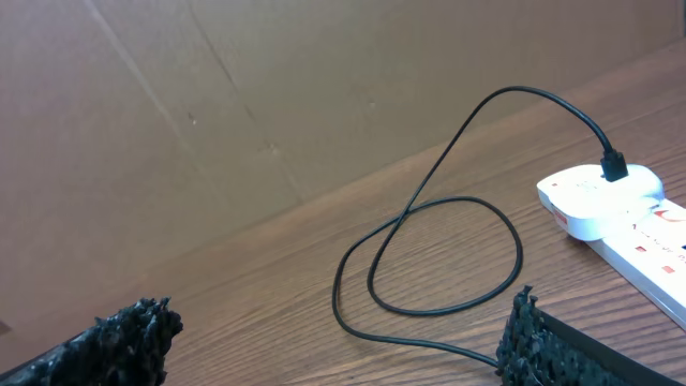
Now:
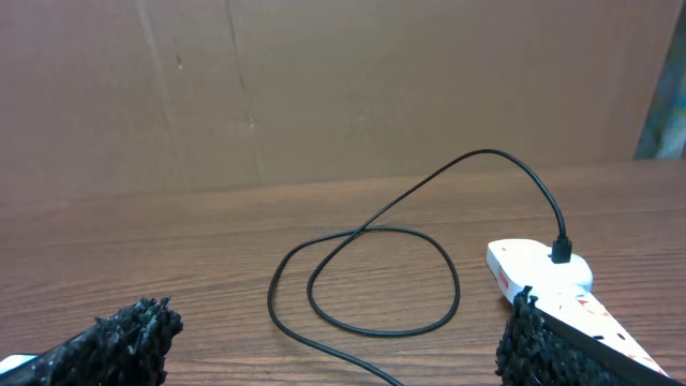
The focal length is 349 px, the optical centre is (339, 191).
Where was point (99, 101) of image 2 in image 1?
[139, 178]
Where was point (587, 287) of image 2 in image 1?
[659, 196]
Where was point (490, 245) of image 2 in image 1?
[539, 185]
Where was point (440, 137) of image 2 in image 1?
[456, 95]
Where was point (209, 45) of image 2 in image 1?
[211, 93]
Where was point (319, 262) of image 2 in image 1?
[373, 257]
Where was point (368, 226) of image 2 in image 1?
[411, 208]
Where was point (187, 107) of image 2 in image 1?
[212, 156]
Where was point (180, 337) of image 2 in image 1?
[266, 365]
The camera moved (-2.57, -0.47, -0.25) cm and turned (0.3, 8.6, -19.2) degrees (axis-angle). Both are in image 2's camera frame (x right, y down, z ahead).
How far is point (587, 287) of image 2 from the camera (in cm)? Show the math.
Match in image 1: (659, 196)
Lens distortion: small
Corrected for the turn = (659, 196) rotated by (-0.3, -8.6, 19.2) degrees = (558, 283)
Disparity in x = 558 − 587 = -29 px
Pixels from centre = 558 − 339 = 219 px
Depth = (focal length × move right − pixels from centre × move ahead) / disparity = (349 × (-2.57) − 219 × (-0.25)) / (-29) = (-896.93 − (-54.75)) / (-29) = -842.18 / (-29) = 29.0 cm
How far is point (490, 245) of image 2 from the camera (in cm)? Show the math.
Match in image 1: (539, 185)
Lens distortion: small
Corrected for the turn = (539, 185) rotated by (-0.3, -8.6, 19.2) degrees = (467, 240)
Disparity in x = 467 − 490 = -23 px
Pixels from centre = 467 − 339 = 128 px
Depth = (focal length × move right − pixels from centre × move ahead) / disparity = (349 × (-2.57) − 128 × (-0.25)) / (-23) = (-896.93 − (-32)) / (-23) = -864.93 / (-23) = 37.6 cm
